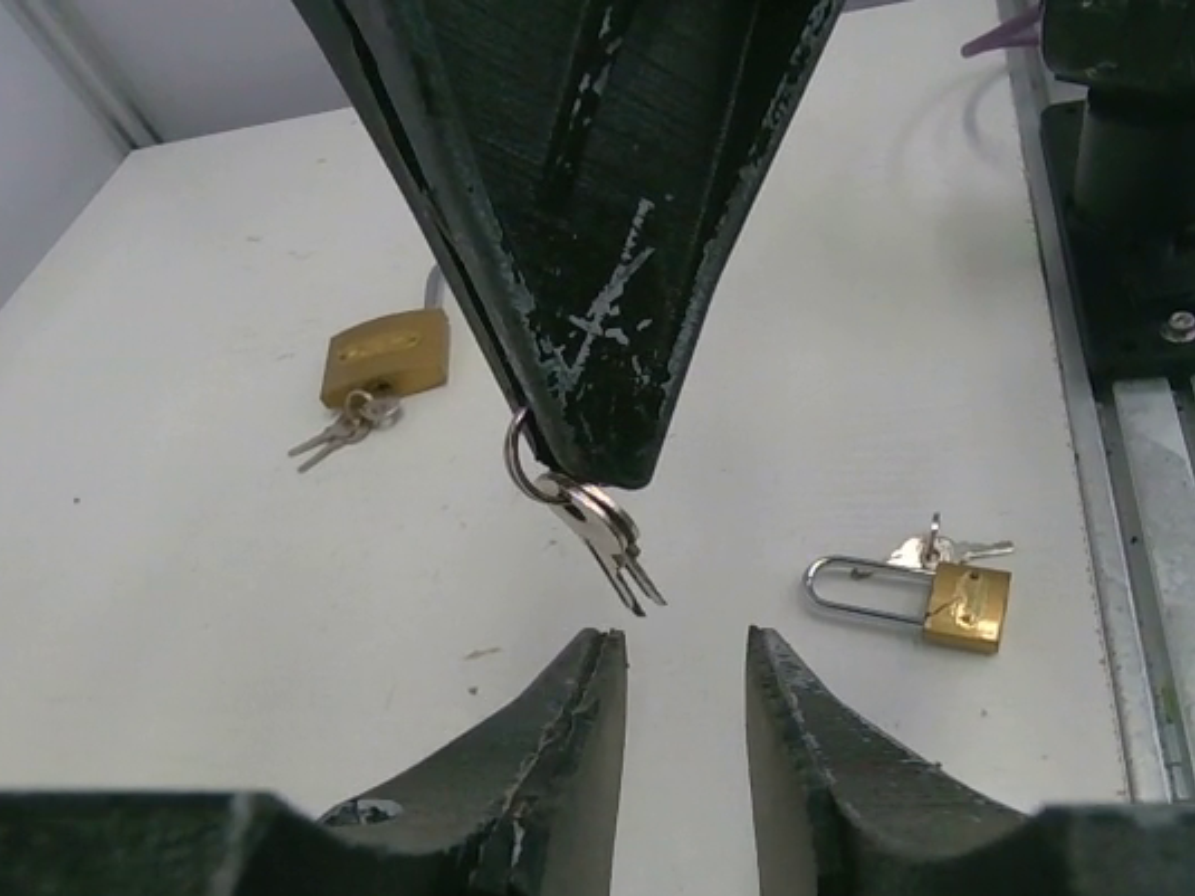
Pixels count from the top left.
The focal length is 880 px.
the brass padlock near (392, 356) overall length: 7 centimetres.
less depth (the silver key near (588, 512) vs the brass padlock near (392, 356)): The silver key.
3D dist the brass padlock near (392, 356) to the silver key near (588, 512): 38 centimetres.
